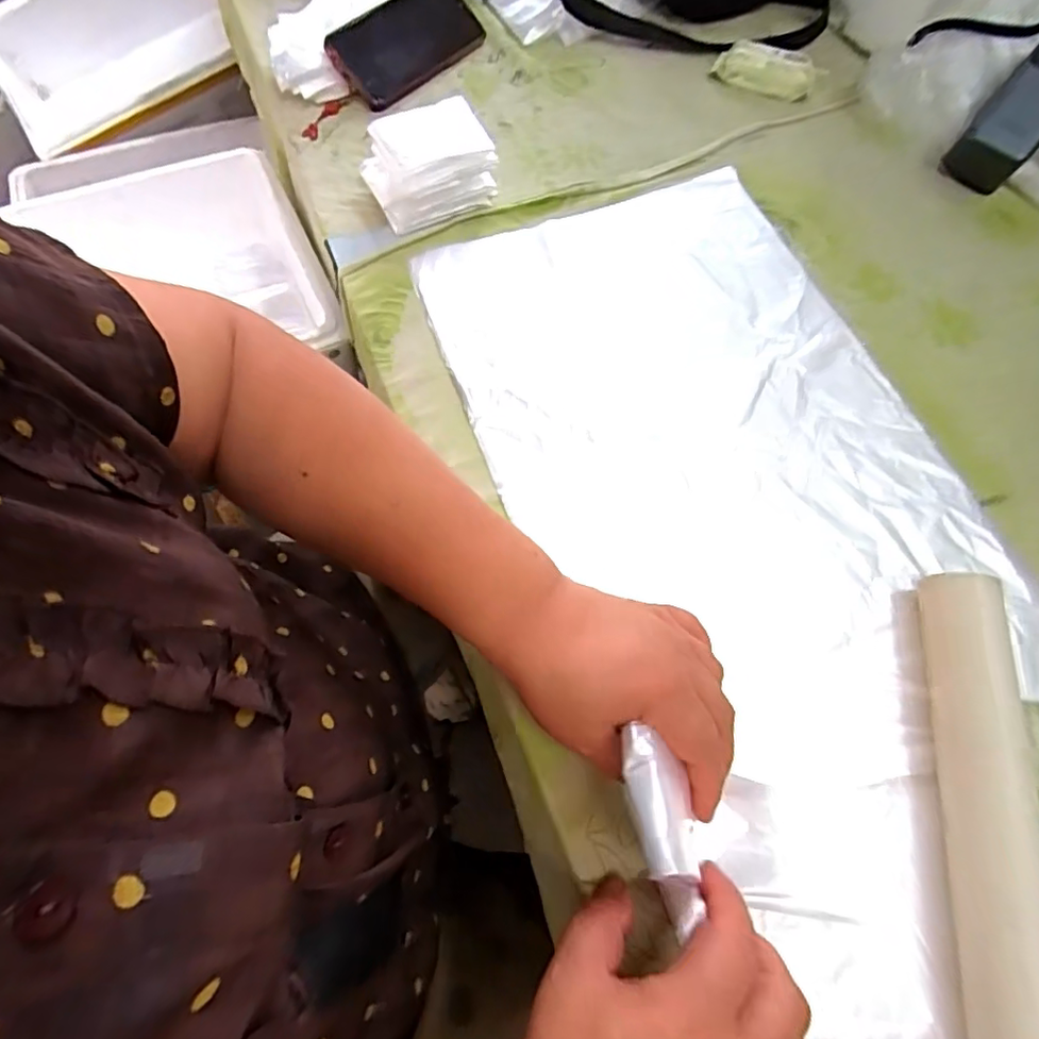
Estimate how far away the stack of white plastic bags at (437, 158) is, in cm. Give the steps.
Edges: (366, 186), (493, 140)
Real size ≈ 11.4 cm
Size in the image = √((493 − 366)² + (186 − 140)²) = 135 px
Focal length ≈ 600 px
Distance from the camera = focal length × real size ÷ size in the image = 600 × 11.4 ÷ 135 = 50.7 cm
